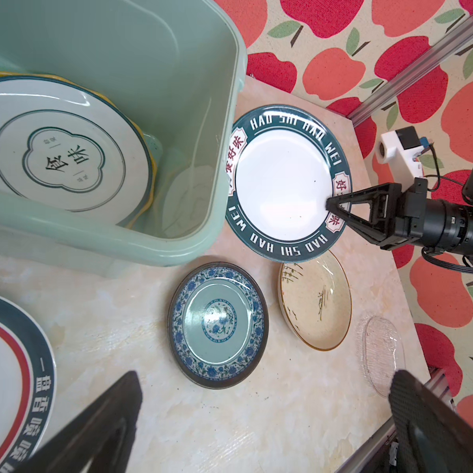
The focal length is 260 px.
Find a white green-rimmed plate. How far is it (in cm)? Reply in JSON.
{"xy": [287, 168], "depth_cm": 33.7}
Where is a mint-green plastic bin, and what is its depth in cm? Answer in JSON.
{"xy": [158, 53], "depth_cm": 29.4}
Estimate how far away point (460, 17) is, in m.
0.614
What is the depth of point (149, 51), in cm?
29.2
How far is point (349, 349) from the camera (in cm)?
51.4
